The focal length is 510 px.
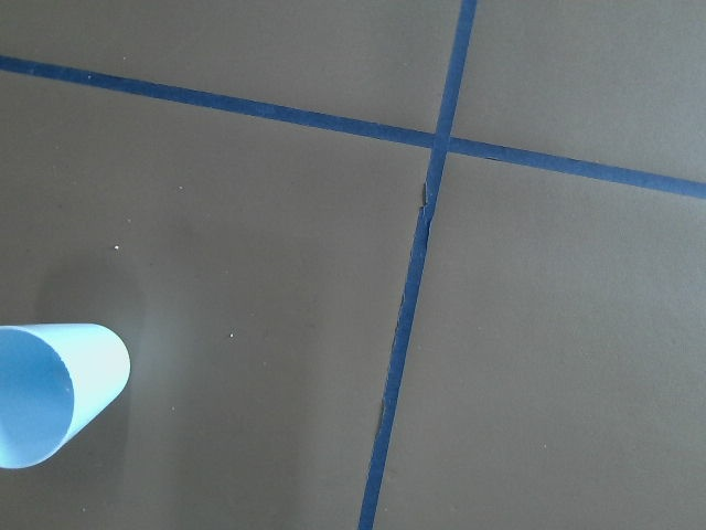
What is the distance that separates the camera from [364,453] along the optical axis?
351mm

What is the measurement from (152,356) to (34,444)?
8.7 cm

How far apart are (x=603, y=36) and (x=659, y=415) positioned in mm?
257

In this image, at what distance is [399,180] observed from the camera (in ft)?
1.134

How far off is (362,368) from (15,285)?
249 millimetres

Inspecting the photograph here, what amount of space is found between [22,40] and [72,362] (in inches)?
9.27

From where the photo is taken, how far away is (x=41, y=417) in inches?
12.41

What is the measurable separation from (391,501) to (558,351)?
154 millimetres

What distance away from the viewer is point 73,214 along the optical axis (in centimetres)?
35.4

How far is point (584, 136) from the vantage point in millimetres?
341

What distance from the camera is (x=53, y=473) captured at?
14.12 inches

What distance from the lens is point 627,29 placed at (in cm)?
33.7

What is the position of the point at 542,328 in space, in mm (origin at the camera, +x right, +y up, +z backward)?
(127, -44, -345)

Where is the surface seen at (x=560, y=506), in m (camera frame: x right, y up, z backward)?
(0.141, -0.166, -0.348)

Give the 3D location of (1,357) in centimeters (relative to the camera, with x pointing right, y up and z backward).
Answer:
(-21.5, -5.7, -31.0)

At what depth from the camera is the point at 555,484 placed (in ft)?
1.141

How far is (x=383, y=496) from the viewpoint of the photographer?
35.2 cm

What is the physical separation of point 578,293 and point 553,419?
8.7cm
